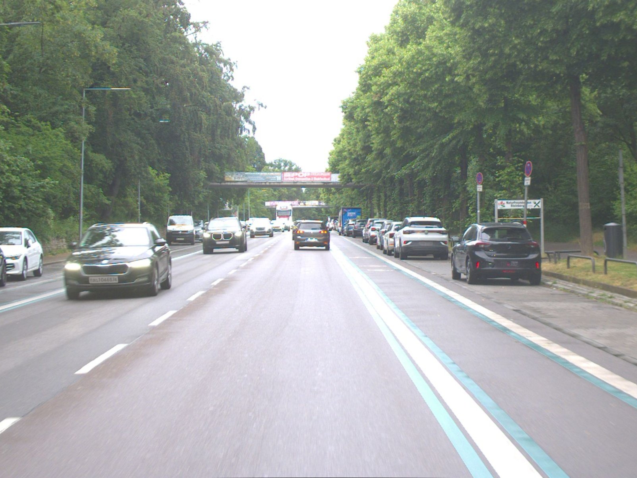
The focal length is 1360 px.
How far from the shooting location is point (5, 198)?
48.3m

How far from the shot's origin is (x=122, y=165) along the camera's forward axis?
247ft

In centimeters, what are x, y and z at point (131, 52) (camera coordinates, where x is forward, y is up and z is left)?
(6708, 910, 921)

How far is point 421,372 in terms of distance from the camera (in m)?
13.7

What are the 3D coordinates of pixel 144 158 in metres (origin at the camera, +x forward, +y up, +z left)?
(77.12, 4.53, 9.82)

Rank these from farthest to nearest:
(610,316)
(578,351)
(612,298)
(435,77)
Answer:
(435,77) > (612,298) > (610,316) > (578,351)

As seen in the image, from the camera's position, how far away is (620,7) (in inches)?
1282

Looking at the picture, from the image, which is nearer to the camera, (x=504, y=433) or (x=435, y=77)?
(x=504, y=433)

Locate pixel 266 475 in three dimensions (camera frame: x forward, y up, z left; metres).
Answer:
(8.23, -1.41, 0.31)

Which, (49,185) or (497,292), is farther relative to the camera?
(49,185)

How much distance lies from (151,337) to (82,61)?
162 feet

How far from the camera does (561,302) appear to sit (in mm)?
25777

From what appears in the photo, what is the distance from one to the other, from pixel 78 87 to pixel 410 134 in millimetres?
16769

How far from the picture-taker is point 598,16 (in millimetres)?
33079

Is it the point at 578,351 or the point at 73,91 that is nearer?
the point at 578,351

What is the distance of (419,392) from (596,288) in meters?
17.0

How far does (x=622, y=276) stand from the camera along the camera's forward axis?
94.8 ft

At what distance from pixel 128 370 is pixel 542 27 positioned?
22.7 m

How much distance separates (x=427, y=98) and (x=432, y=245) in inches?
229

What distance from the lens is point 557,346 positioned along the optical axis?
16.6 meters

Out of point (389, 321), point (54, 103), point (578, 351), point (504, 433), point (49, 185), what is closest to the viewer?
point (504, 433)

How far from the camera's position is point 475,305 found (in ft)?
81.0

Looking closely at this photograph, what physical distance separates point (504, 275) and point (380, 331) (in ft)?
44.8
